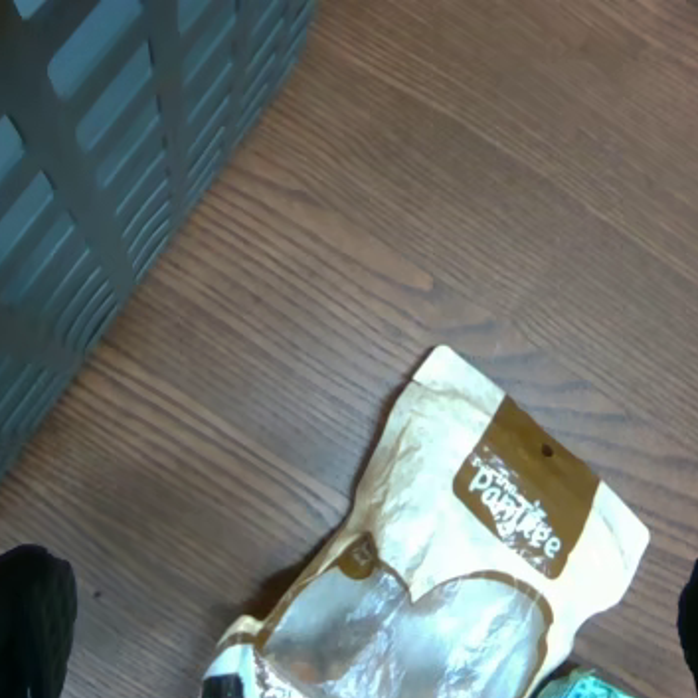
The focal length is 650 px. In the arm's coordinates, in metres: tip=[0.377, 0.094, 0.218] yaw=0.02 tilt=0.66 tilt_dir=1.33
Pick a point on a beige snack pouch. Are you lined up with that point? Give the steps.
Beige snack pouch: pixel (485, 546)
Going straight down, the gripper lands at: (275, 504)
Error right in the picture ≈ 0.095 m
Error up in the picture ≈ -0.017 m
Picture right, in the arm's axes = (cos(yaw), sin(yaw)) = (cos(0.02), sin(0.02)) = (1.000, 0.020)
Picture up, in the arm's axes = (-sin(yaw), cos(yaw)) = (-0.020, 1.000)
Move = error right · picture right + error up · picture up = 0.095 · (1.000, 0.020) + (-0.017) · (-0.020, 1.000) = (0.095, -0.015) m
Target = tip + move = (0.377, 0.094) + (0.095, -0.015) = (0.472, 0.079) m
Length of the move = √(0.095² + (-0.015)²) = 0.096 m
Lined up (within 0.02 m)? 0.096 ≥ 0.02, so no
